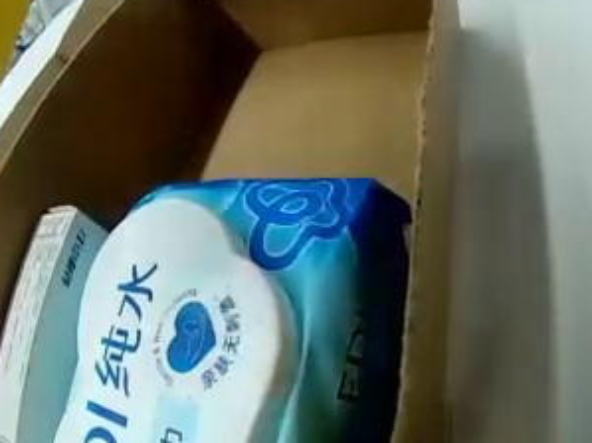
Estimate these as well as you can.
- Compare the depth of point column 482, row 388 and point column 317, row 398; which is closer to the camera?
- Point column 317, row 398.
- Compare the depth of point column 515, row 131 and point column 171, row 329; which is closer to the camera?
- Point column 171, row 329.
- Compare the depth of point column 377, row 240 and the blue-and-white wet-wipe pack at column 206, row 392; which is closer to the camera?
- The blue-and-white wet-wipe pack at column 206, row 392.
- How far is it from the blue-and-white wet-wipe pack at column 206, row 392 over to point column 202, row 404?
- 0.3 centimeters.
- Work out how far point column 323, row 254 is from the camera's viewpoint.
- 9.7 centimeters.
- Please report the distance between the lens and point column 202, row 404.
- 8.0 centimeters.
- What distance is there between point column 323, row 254 and point column 171, row 329?
- 4.0 centimeters.
